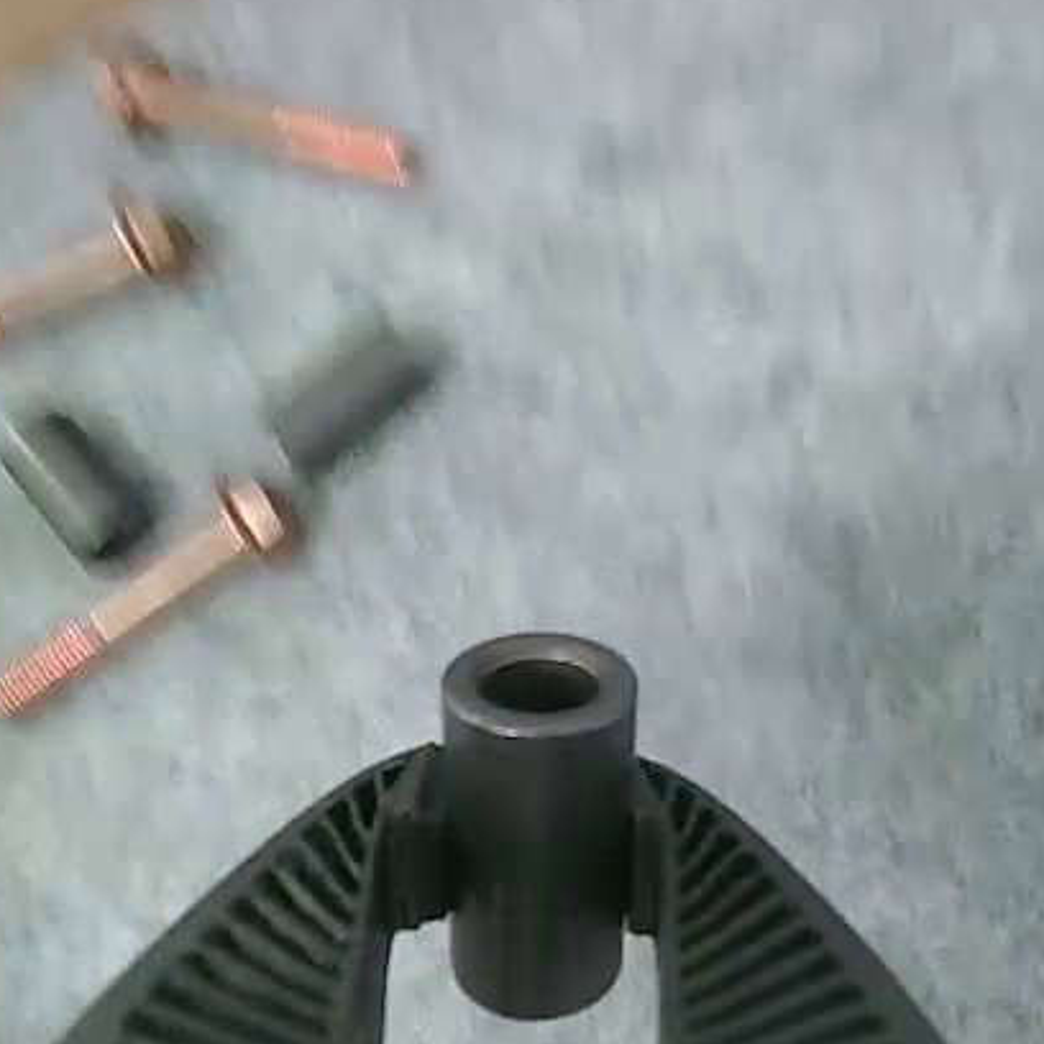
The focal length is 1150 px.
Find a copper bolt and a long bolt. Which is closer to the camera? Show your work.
Copper bolt: at (252, 525), depth ≈ 23.3 cm
Long bolt: at (149, 98), depth ≈ 26.2 cm
Compare the depths: 23.3 < 26.2
Closer to the camera: copper bolt
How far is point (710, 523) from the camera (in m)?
0.234
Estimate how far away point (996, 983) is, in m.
0.207
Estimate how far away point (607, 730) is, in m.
0.112
